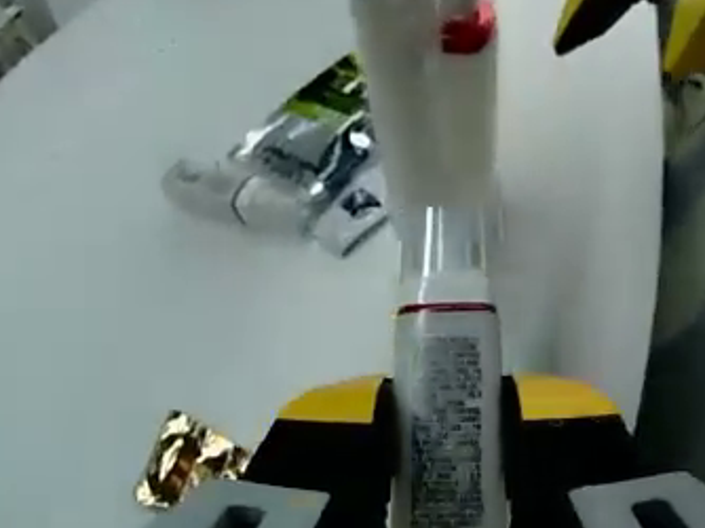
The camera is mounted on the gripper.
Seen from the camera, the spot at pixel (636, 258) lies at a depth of 0.23 meters.
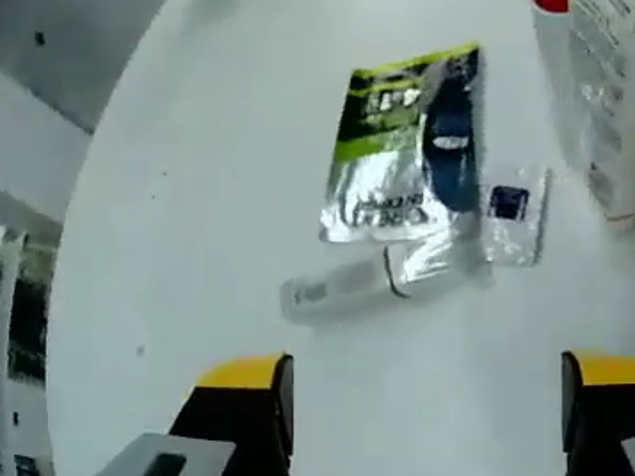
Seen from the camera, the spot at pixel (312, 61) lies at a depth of 0.37 meters.
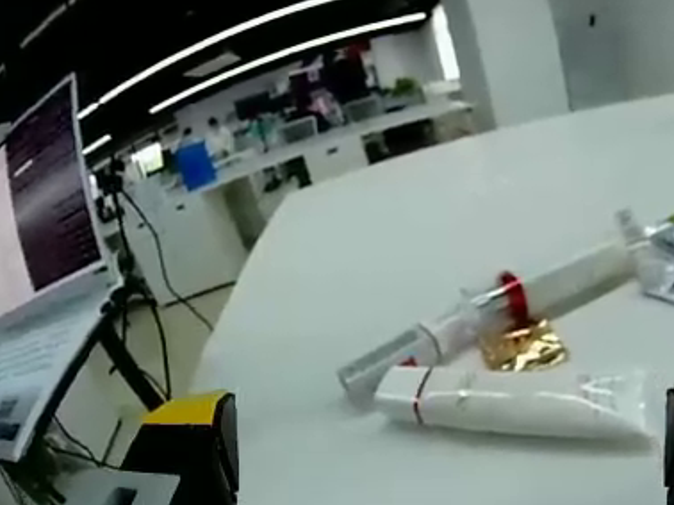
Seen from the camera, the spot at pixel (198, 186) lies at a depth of 2.71 meters.
